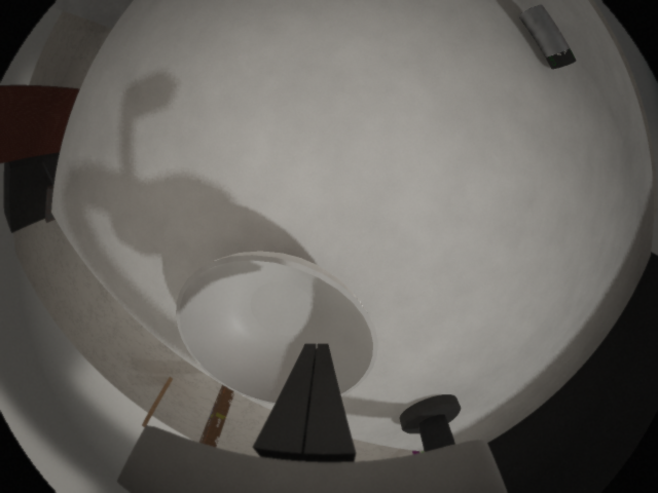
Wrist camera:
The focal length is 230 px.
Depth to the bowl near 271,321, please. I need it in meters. It's about 0.183 meters away.
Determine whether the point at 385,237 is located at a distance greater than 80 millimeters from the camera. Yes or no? Yes
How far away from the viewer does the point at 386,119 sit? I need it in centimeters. Close to 13.1 centimeters.
